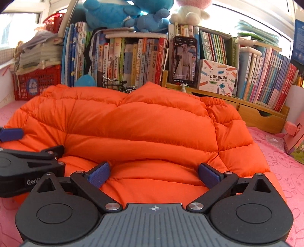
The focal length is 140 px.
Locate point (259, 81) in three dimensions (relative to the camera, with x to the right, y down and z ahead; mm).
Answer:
(355, -170, 368)

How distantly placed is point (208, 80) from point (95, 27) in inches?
16.18

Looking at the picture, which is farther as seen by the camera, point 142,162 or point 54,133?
point 54,133

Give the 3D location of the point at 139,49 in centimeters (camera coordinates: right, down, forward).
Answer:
(-5.0, -25.8, 39.5)

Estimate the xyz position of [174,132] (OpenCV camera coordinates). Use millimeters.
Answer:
(21, 2, 156)

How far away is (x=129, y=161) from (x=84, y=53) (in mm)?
423

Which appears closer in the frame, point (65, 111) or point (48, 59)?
point (65, 111)

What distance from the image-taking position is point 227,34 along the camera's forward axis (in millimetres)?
353

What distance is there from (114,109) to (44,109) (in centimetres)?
12.5

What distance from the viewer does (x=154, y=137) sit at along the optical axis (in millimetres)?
153

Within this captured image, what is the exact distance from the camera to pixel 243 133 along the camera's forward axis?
17.7 centimetres

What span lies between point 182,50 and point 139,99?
31.4cm

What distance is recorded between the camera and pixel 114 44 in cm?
38.9

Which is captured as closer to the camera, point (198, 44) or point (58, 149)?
point (58, 149)

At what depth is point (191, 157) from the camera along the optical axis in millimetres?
148

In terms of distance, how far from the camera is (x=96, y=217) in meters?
0.046

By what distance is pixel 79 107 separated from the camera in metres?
0.178

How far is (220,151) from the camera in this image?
6.69 inches

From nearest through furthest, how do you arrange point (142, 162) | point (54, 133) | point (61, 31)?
point (142, 162) < point (54, 133) < point (61, 31)

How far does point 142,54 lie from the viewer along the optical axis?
0.400m

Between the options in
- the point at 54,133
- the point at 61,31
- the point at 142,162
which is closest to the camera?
the point at 142,162

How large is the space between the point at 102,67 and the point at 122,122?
364 mm

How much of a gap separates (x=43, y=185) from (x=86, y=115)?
0.395 feet
